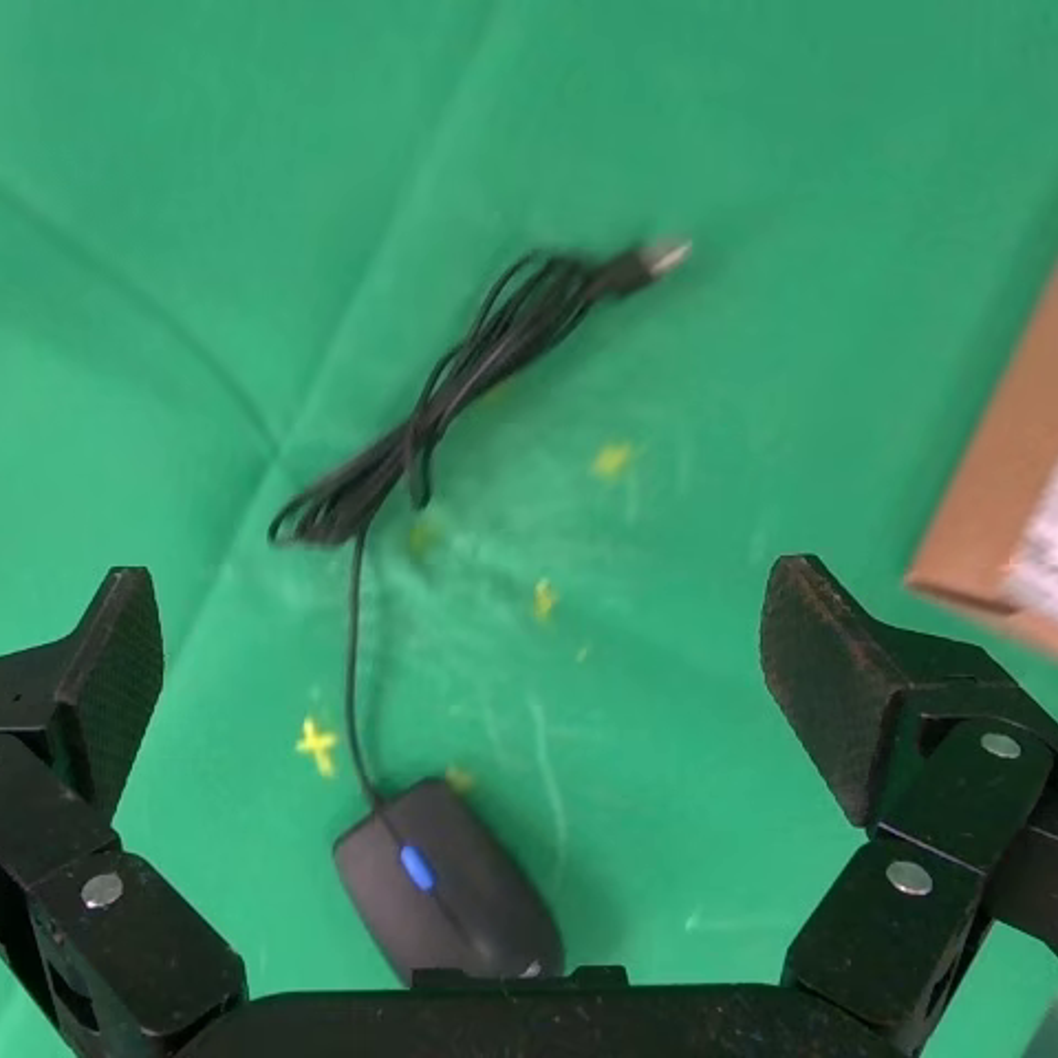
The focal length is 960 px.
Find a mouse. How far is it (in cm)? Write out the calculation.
Location: (448, 902)
Opposite edges: (381, 947), (515, 858)
Size in the image = √((515 - 381)² + (947 - 858)²) = 161 px
Physical size ≈ 5.7 cm
Distance = focal length · physical size / size in the image = 960 · 5.7 / 161 = 34.0 cm
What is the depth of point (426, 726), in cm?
34.8
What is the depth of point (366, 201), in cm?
31.1
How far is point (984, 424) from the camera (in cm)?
37.5
